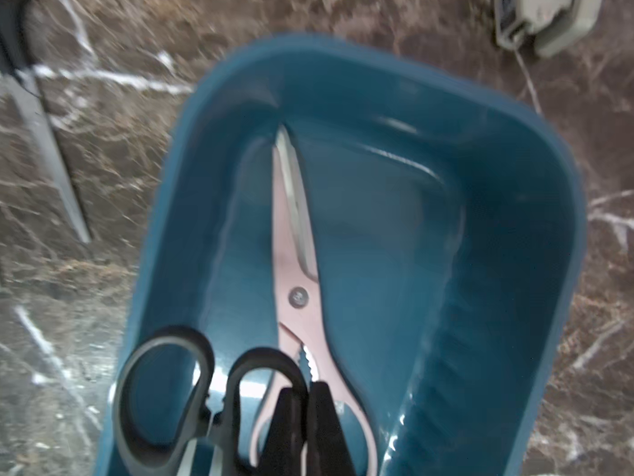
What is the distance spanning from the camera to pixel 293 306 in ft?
0.565

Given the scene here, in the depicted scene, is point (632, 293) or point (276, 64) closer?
point (276, 64)

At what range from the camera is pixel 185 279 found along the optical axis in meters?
0.144

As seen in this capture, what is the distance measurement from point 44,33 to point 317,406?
0.224m

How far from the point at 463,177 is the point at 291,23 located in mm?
126

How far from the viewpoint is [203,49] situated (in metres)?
0.166

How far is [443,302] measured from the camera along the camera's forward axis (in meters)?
0.188

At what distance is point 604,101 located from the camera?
0.644 ft

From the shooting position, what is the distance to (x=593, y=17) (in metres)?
0.157

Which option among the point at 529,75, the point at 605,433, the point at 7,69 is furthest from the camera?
the point at 605,433

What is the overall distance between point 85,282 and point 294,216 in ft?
0.422

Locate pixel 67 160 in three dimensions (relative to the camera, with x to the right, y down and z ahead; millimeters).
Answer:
(-143, -41, 163)

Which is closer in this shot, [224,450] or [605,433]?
[224,450]

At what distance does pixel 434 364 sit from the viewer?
0.612 feet

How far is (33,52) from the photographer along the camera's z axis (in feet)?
0.511

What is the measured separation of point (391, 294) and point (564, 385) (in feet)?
0.425

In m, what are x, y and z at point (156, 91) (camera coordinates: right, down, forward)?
(-0.092, -0.078, 0.165)

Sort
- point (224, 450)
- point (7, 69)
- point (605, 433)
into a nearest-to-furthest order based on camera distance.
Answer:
point (224, 450) → point (7, 69) → point (605, 433)

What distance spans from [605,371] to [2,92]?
398 mm

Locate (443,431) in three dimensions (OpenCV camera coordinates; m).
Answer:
(0.067, 0.097, 0.171)

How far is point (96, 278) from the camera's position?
0.557 ft

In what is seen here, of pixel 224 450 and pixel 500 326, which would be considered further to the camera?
pixel 500 326

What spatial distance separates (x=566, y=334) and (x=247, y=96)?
9.19 inches
